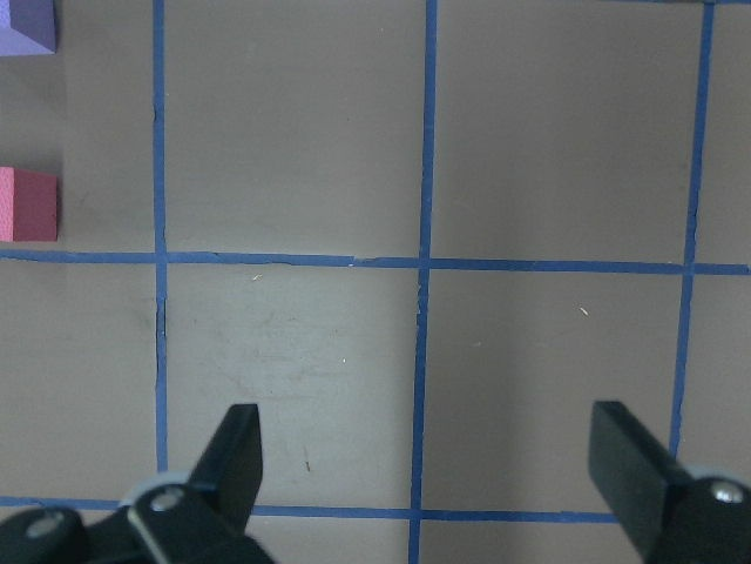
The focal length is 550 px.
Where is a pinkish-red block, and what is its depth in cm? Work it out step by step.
Location: (29, 206)
Opposite edges: (28, 170), (28, 241)
Apparent size = 241 - 170 = 71 px
True size ≈ 5.9 cm
Distance from the camera = focal length · true size / apparent size = 550 · 5.9 / 71 = 45.7 cm
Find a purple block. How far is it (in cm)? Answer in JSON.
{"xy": [26, 26], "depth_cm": 44.7}
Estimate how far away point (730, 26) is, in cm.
47.6
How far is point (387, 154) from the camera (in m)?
0.489
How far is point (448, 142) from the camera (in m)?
0.487
